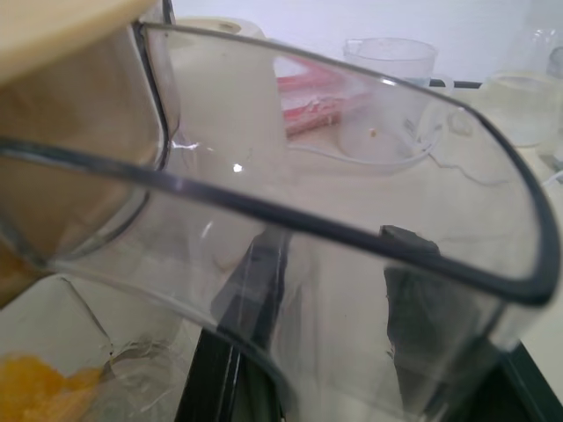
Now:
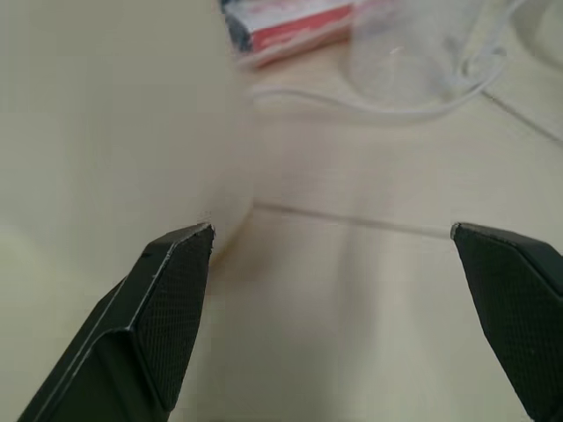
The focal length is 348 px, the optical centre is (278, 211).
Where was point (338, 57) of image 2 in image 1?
[331, 132]
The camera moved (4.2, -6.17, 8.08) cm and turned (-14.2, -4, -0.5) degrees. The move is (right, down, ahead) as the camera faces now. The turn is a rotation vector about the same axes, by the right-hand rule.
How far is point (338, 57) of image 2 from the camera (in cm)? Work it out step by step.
Match in image 1: (331, 132)
Lens distortion: small
Without the rotation = (331, 132) rotated by (14.2, 4, 0.5) degrees = (364, 32)
Shift in x = 364 - 338 = 26 px
Pixels from centre = 364 - 278 = 86 px
Depth = (focal length * move right - pixels from centre * move ahead) / shift = (348 * 4.2 - 86 * 8.08) / 26 = (1461.6 - 694.88) / 26 = 766.72 / 26 = 29.5 cm
